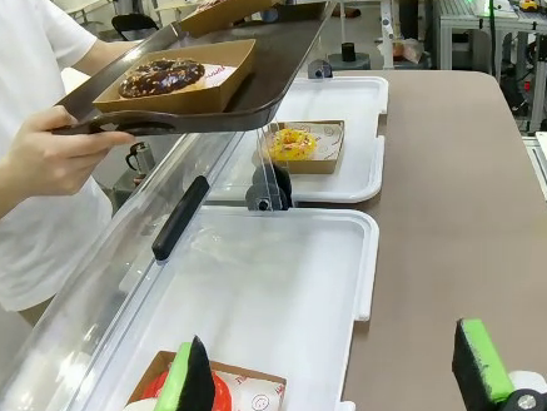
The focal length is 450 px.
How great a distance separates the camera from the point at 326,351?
45.3 centimetres

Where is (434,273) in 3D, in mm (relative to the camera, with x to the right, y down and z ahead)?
(196, 83, 523)

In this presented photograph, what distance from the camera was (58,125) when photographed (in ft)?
1.304

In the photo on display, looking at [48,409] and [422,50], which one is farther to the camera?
[422,50]

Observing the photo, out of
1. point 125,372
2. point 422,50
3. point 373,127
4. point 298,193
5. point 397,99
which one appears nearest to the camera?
point 125,372

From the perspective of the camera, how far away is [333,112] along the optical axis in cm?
88.6

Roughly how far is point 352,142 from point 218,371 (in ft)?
1.599

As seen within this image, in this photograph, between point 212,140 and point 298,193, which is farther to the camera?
point 298,193

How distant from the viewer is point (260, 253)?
0.586 metres

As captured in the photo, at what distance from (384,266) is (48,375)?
40.2cm

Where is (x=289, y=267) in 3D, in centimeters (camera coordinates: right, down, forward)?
(2.0, 7.7, 55.8)

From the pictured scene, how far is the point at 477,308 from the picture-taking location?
46.8 centimetres

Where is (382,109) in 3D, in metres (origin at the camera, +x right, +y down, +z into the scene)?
(0.205, -0.182, 0.829)

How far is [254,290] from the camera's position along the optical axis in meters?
0.537

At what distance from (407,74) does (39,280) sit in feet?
2.953

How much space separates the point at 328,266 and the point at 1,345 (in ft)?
5.791

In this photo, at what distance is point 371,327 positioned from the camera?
0.476 m

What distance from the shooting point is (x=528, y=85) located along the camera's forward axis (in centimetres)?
234.4

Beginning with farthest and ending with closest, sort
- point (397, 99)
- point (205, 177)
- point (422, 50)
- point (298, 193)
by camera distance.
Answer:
1. point (422, 50)
2. point (397, 99)
3. point (298, 193)
4. point (205, 177)

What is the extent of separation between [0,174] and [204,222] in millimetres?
312

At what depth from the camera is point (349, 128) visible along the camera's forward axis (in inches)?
32.34

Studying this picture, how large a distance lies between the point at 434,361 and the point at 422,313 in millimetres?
65

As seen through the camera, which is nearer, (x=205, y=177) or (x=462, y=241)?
(x=205, y=177)
